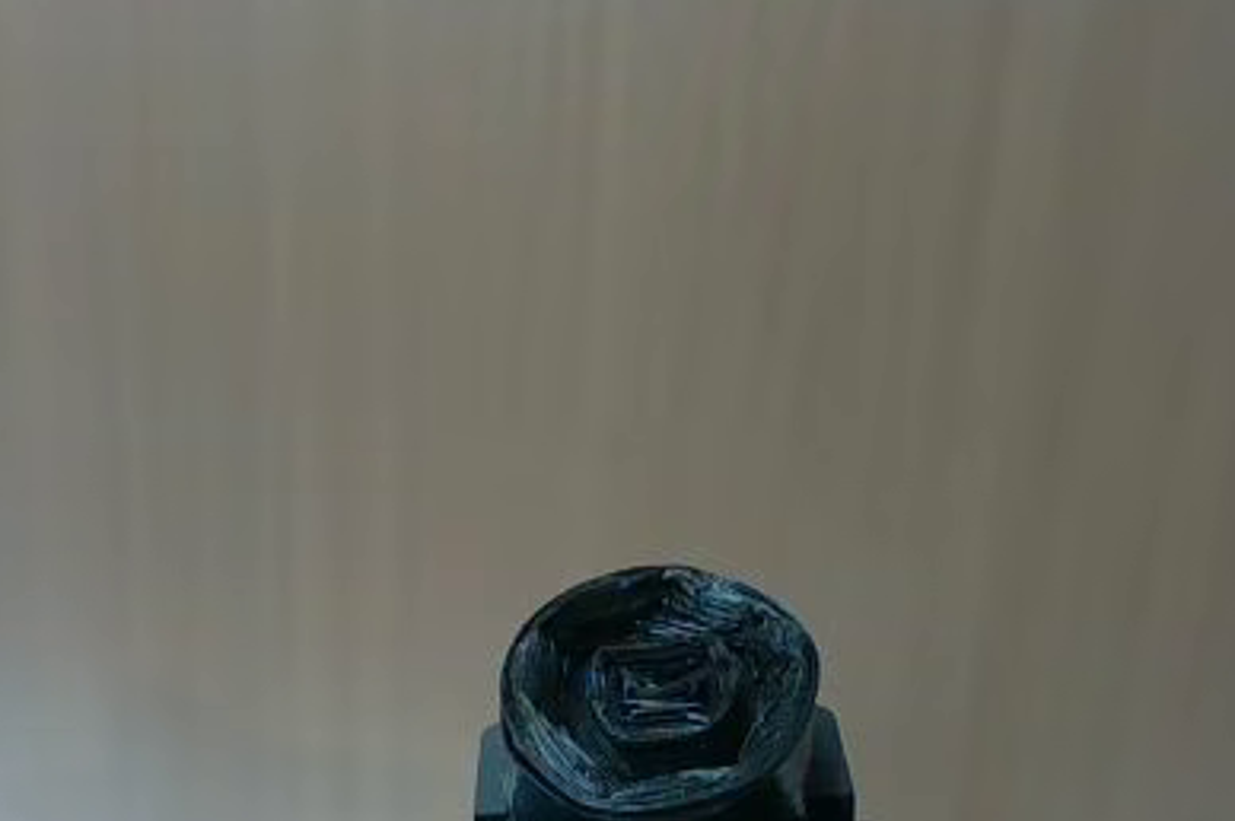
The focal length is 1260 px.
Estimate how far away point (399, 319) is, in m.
0.453
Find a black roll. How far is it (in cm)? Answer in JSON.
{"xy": [660, 685], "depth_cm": 14.1}
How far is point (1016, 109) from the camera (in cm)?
41.4
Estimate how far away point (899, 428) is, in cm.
45.0
